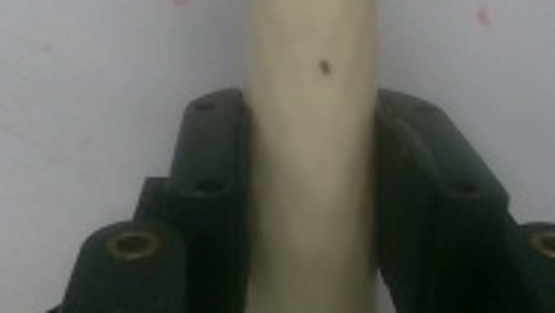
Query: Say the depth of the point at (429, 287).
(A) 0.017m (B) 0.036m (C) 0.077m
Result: C
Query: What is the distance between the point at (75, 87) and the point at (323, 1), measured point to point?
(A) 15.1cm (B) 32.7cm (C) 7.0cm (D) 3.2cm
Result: C
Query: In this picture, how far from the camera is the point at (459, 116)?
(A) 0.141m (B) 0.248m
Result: A
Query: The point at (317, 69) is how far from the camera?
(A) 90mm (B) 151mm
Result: A
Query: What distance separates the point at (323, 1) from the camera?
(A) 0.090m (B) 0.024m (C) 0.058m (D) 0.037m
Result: A
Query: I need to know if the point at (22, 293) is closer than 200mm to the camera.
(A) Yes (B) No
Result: A
